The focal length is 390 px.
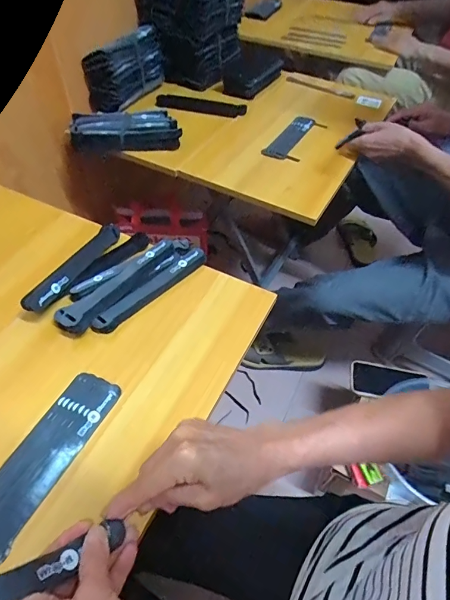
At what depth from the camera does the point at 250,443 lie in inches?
12.62

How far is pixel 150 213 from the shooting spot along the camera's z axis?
100.3 cm

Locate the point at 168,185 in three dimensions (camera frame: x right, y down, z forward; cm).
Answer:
(-13.9, -28.3, 96.0)

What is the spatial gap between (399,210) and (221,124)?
64.5cm

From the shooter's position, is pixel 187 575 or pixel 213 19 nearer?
pixel 187 575

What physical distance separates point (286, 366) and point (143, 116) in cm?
70.0

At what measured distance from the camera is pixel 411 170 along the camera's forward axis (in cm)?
77.9

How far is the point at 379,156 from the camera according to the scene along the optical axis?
0.79 metres

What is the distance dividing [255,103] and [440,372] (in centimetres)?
88.5

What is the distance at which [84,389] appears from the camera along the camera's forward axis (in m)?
0.47

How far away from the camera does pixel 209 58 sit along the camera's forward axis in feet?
3.19

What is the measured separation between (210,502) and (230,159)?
4.135 feet

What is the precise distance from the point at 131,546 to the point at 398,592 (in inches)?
7.39

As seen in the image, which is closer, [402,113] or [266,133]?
[402,113]

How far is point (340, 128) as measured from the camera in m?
1.06

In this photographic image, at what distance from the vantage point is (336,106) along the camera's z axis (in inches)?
40.18

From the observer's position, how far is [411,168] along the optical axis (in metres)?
0.77

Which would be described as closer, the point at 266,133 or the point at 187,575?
the point at 187,575

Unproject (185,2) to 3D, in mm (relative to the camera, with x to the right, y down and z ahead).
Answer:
(-87, -653, 855)

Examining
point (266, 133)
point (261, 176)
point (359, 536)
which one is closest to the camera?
point (359, 536)

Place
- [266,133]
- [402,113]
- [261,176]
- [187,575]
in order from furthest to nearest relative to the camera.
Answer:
[261,176], [266,133], [402,113], [187,575]

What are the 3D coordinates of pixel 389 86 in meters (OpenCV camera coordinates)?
(0.516, -0.669, 1.221)

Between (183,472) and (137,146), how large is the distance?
28.46 inches
